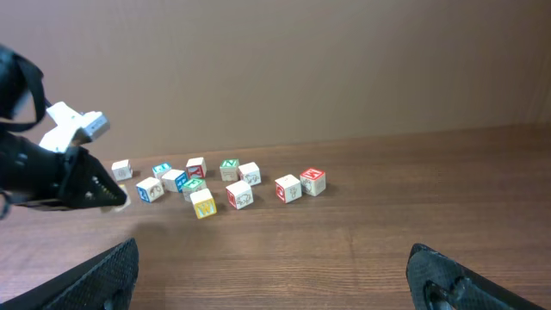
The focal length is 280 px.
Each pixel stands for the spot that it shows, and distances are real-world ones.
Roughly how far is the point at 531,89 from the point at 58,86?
38.90 inches

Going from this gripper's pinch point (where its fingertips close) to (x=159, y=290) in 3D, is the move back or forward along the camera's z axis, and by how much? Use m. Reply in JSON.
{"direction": "forward", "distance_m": 0.218}

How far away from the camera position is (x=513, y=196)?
38.6 cm

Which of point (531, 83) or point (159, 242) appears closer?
point (159, 242)

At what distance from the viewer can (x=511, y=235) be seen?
1.064ft

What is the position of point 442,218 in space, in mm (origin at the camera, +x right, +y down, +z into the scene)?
(223, 84, 364)

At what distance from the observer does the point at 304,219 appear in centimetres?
39.5

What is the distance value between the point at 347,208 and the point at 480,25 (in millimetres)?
434

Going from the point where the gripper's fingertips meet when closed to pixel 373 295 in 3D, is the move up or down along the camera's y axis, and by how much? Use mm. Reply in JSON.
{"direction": "down", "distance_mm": 106}

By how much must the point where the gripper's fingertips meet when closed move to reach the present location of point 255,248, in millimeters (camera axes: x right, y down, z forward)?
(-22, 85, 260)

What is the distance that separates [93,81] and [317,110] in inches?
19.15

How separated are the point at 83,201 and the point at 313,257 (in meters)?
0.277

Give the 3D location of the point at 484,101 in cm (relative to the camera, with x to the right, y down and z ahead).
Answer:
(43.6, -11.0, 57.0)

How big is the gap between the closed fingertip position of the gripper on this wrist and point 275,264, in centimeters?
25.1

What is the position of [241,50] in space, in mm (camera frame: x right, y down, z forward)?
(-62, -207, 554)

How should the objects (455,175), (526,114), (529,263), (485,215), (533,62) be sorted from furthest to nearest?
(526,114)
(533,62)
(455,175)
(485,215)
(529,263)

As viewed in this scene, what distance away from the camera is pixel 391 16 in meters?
0.514

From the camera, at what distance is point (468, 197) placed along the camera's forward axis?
15.55 inches

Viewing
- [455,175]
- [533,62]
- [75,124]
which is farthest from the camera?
[533,62]

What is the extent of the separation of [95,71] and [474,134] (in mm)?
803

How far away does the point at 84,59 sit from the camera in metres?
0.577

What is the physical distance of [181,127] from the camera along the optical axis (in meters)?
0.635

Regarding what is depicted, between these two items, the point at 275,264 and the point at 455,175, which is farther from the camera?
the point at 455,175

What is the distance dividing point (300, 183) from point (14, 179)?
350 millimetres

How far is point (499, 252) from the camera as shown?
1.002 feet

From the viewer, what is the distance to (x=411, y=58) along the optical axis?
0.543m

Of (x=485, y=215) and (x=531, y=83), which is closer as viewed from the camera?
(x=485, y=215)
